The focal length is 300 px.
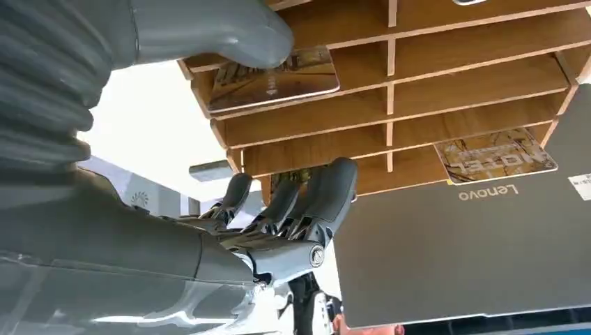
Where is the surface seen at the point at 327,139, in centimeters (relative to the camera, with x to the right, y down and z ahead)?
(2.1, -2.0, 20.5)

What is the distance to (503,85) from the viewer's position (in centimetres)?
17.0

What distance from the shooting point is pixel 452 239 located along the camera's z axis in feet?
1.028

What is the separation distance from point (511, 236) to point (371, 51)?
10.20 inches

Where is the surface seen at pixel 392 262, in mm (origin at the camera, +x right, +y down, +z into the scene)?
(101, 97, 315)

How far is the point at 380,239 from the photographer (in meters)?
0.331

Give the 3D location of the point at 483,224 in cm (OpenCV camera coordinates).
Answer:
(19.7, 5.7, 31.4)

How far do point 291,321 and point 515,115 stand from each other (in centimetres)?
186.5

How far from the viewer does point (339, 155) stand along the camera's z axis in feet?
0.655

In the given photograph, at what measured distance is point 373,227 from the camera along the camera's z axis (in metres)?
0.340

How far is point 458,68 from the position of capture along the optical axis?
153 mm

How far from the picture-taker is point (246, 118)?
186 mm

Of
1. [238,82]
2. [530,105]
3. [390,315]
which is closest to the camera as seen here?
[238,82]

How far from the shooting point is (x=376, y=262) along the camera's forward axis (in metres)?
0.318

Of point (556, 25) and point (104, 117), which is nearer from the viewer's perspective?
point (556, 25)

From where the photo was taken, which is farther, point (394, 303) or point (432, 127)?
point (394, 303)

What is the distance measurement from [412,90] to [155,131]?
0.312 metres

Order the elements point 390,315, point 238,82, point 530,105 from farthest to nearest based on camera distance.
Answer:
1. point 390,315
2. point 530,105
3. point 238,82

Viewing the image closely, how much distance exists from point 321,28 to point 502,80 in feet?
0.360

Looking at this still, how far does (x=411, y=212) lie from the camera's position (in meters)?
0.339

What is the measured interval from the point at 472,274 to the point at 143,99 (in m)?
0.375

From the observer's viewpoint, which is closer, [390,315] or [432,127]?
[432,127]

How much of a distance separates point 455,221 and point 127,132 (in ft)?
1.295
